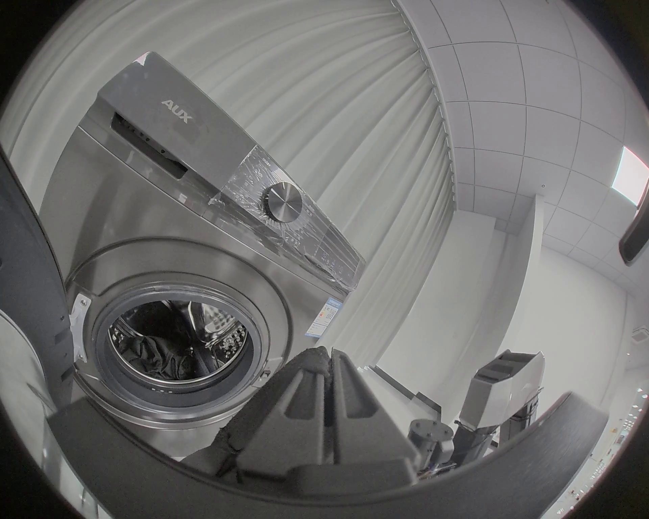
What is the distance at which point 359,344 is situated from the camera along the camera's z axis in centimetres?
160.0

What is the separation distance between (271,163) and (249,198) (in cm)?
6.5

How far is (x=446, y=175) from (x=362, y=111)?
5.392 feet

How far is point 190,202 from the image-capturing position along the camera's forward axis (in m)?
0.18

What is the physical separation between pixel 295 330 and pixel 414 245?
162.0 cm

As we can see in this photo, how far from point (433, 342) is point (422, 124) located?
96.73 inches

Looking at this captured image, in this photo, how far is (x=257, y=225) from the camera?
241 millimetres

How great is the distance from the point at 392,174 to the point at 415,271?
1246mm

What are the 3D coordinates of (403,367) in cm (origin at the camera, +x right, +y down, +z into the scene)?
(107.0, 147.0, 201.4)

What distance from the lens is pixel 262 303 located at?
0.993ft

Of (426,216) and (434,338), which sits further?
(434,338)

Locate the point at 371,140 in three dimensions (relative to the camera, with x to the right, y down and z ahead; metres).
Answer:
(0.271, -0.677, 0.869)

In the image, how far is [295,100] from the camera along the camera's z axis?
0.58 meters

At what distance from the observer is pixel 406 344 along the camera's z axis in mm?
2135

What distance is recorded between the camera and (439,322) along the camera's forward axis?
2.01m

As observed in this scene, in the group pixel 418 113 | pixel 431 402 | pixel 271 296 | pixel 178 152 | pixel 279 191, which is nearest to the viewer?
pixel 178 152

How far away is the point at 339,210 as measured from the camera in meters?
0.93

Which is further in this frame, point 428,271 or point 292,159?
point 428,271

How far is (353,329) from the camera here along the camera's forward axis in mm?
1415

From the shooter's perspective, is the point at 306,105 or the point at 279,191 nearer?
the point at 279,191

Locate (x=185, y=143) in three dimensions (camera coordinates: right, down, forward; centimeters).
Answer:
(-15.7, -13.2, 14.4)

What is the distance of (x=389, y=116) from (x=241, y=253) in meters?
1.23

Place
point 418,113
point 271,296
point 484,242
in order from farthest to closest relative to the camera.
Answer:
point 484,242 → point 418,113 → point 271,296
